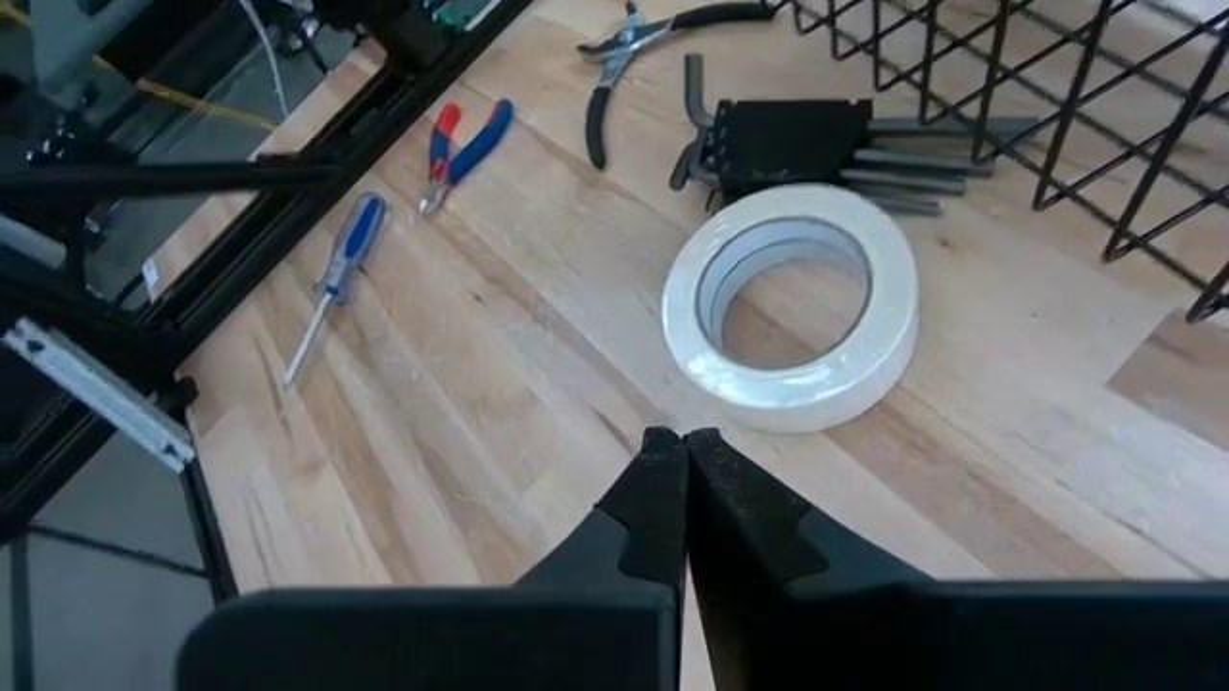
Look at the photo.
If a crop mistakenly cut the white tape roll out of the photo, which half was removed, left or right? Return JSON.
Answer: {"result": "right"}
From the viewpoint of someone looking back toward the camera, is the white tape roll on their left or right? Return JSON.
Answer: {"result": "left"}
